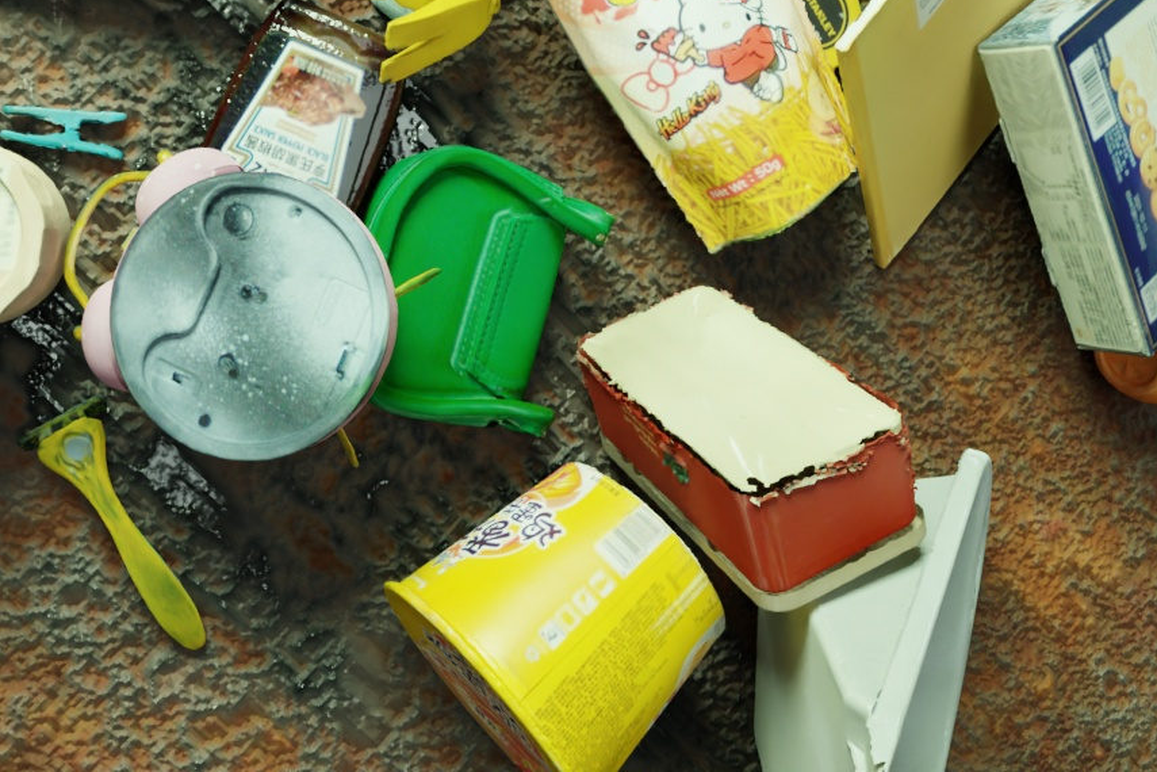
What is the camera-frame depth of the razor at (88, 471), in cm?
58.3
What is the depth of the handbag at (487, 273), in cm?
59.5
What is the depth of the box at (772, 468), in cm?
56.9
